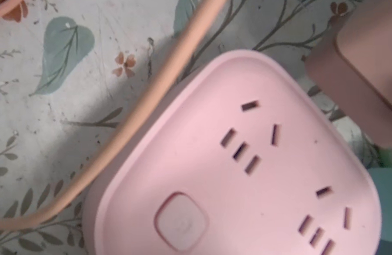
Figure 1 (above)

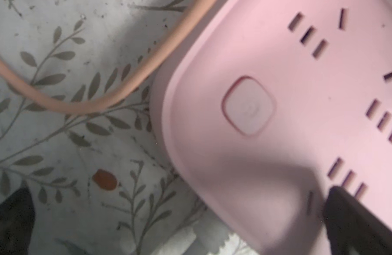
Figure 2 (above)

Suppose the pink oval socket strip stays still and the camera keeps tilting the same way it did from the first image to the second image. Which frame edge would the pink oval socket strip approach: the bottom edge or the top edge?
the top edge
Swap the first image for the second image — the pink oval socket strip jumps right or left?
right
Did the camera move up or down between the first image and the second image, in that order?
down
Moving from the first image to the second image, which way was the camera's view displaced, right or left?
left
